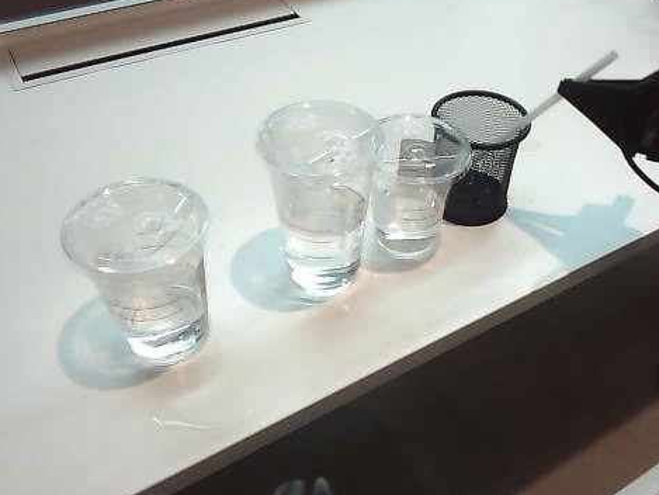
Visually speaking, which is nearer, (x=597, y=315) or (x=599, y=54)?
(x=599, y=54)

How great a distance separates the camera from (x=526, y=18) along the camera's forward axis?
0.94 meters

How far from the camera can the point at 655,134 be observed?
468mm

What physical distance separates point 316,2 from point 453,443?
845 millimetres

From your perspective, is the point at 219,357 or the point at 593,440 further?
the point at 593,440

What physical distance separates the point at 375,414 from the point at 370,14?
764mm

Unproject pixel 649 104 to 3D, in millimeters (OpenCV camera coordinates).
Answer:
(241, -108, 470)

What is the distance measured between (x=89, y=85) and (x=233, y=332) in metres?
0.44

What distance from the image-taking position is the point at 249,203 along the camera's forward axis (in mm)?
650

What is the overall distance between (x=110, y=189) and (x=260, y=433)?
0.21 meters

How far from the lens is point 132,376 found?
50.6 centimetres

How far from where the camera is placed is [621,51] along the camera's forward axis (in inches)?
34.35

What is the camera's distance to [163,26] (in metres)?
0.91

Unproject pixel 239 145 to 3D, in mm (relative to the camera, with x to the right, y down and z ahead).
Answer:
(-100, -113, 719)

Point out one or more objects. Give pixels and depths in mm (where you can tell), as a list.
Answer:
- small coffee cup (410,187): 514 mm
- straw (593,68)

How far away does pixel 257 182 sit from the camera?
674 millimetres

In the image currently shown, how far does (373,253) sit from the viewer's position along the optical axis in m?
0.60

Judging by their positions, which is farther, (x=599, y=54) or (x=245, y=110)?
(x=599, y=54)
